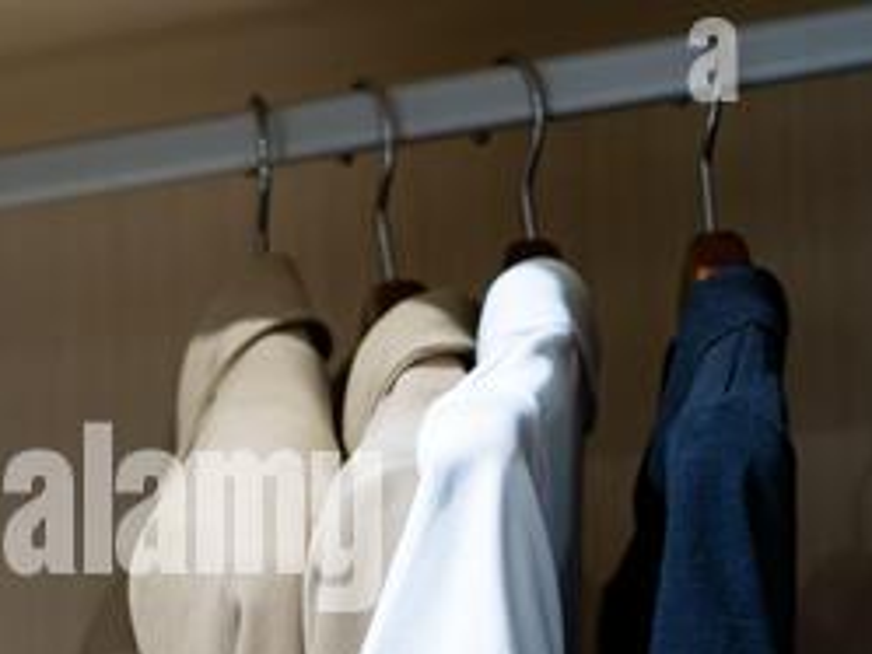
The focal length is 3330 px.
> Work out how far the shirt collar at (239, 330) is from the camera's viewpoint.
150cm
